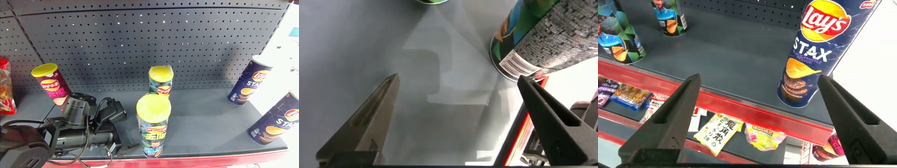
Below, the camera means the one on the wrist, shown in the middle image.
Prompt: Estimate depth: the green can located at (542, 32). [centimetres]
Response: Approx. 8.4 cm

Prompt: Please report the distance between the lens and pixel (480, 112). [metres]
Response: Approx. 0.148 m

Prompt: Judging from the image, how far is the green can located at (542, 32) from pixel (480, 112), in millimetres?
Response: Approx. 87 mm

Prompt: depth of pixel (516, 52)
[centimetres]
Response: Approx. 11.2 cm

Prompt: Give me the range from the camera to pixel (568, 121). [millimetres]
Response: Approx. 87 mm

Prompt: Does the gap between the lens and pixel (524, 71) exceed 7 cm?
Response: Yes

